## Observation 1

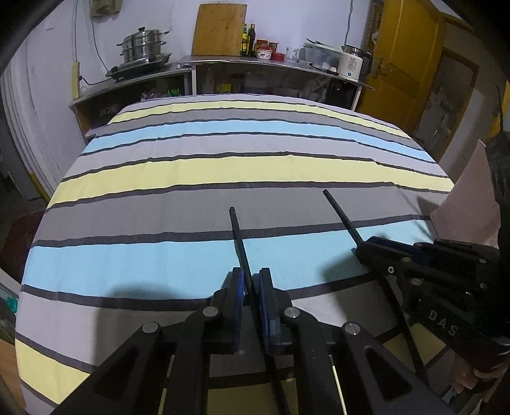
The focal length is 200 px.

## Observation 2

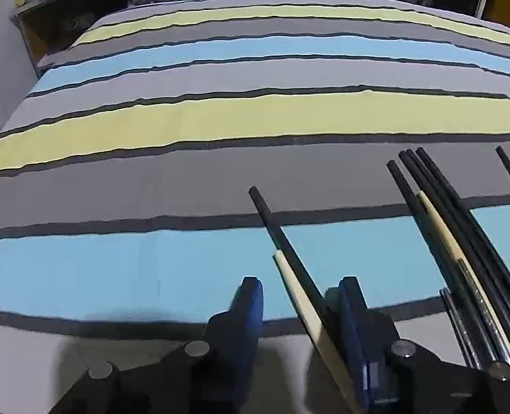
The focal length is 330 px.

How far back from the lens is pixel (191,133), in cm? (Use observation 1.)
22.9 cm

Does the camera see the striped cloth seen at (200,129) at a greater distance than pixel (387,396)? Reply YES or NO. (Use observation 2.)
YES

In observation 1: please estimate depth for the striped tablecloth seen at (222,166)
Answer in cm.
19.0 cm

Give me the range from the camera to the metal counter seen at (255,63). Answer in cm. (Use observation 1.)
72.4 cm

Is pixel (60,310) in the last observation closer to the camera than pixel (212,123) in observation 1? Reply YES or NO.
YES

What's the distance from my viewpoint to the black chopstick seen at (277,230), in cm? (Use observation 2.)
14.3 cm

